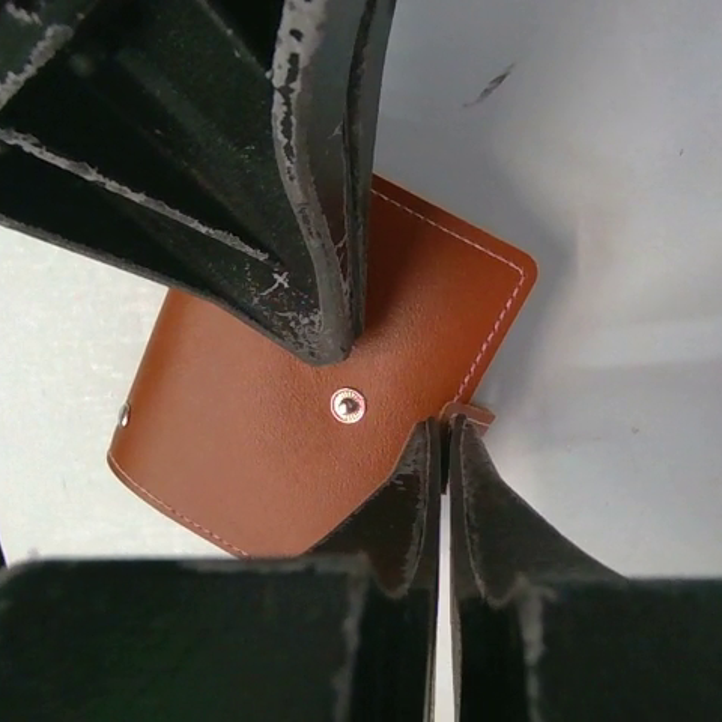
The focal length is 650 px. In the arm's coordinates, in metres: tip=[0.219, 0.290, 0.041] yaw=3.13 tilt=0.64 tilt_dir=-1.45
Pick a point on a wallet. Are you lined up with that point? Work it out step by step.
Wallet: pixel (257, 442)
Spot straight below the gripper: (456, 395)
Offset right in the image ≈ -0.047 m
Offset up in the image ≈ -0.006 m
Image right, in the arm's axes = (cos(yaw), sin(yaw)) = (cos(3.13), sin(3.13)) = (-1.000, 0.012)
Image up, in the arm's axes = (-sin(yaw), cos(yaw)) = (-0.012, -1.000)
Move = offset right · image right + offset up · image up = -0.047 · (-1.000, 0.012) + (-0.006) · (-0.012, -1.000) = (0.047, 0.005) m
New position = tip + move = (0.219, 0.290) + (0.047, 0.005) = (0.266, 0.295) m
Length of the move = √(0.047² + 0.005²) = 0.047 m
Lined up (within 0.02 m)? 0.047 ≥ 0.02, so no
